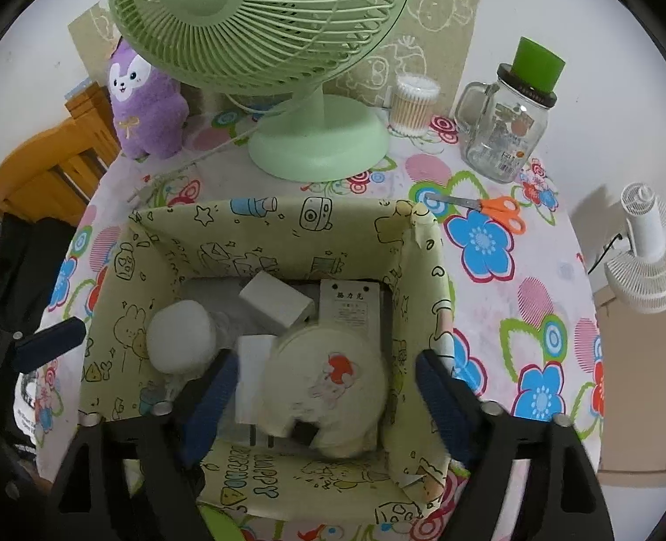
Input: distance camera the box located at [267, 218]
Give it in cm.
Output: about 14.3 centimetres
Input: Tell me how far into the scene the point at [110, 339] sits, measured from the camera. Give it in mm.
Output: about 117 millimetres
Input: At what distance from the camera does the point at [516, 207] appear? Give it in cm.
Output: about 26.6 centimetres
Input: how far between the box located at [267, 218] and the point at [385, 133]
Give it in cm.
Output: about 23.4 centimetres
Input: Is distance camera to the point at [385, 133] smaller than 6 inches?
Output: no
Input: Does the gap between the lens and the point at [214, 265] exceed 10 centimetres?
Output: yes
